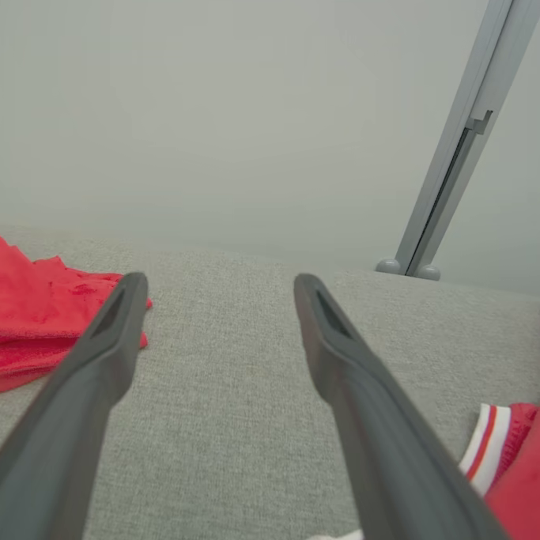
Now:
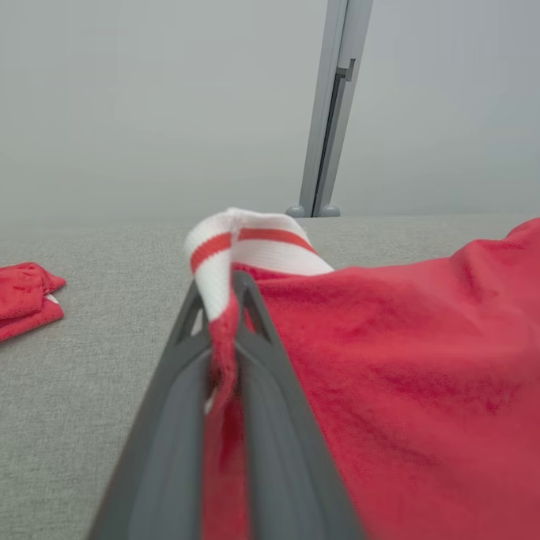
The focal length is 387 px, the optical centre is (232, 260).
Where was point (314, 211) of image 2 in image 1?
[409, 269]
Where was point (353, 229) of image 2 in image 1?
[483, 304]
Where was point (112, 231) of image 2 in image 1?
[204, 253]
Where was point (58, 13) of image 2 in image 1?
[186, 24]
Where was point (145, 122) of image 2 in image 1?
[249, 145]
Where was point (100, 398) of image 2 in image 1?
[181, 468]
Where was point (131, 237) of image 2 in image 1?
[224, 265]
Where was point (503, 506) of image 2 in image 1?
out of view
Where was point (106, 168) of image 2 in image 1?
[198, 185]
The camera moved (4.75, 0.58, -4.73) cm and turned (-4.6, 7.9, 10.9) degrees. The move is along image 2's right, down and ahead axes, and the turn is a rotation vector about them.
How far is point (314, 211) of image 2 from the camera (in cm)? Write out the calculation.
Same point in image 1: (409, 269)
Lens distortion: small
Corrected for the turn = (409, 269) rotated by (4.6, -7.9, -10.9) degrees = (345, 211)
Parallax in x = 345 - 314 = 31 px
Pixels from centre = 345 - 232 = 113 px
Depth = (focal length * move right - pixels from centre * move ahead) / parallax = (387 * 4.75 - 113 * (-4.73)) / 31 = (1838.25 - (-534.49)) / 31 = 2372.74 / 31 = 76.5 cm
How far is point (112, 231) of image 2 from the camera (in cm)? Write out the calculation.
Same point in image 1: (204, 253)
Lens distortion: small
Corrected for the turn = (204, 253) rotated by (4.6, -7.9, -10.9) degrees = (146, 232)
Parallax in x = 146 - 112 = 34 px
Pixels from centre = 146 - 232 = -86 px
Depth = (focal length * move right - pixels from centre * move ahead) / parallax = (387 * 4.75 - (-86) * (-4.73)) / 34 = (1838.25 - 406.78) / 34 = 1431.47 / 34 = 42.1 cm
